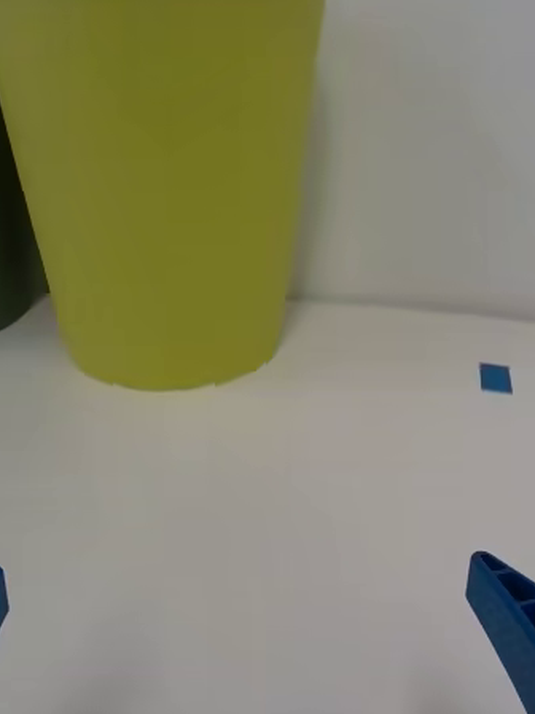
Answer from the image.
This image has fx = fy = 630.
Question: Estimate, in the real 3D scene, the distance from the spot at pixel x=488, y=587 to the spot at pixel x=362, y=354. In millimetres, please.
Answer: 323 mm

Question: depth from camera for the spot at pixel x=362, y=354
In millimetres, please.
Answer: 453 mm

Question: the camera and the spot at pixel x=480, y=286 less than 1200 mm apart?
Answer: Yes

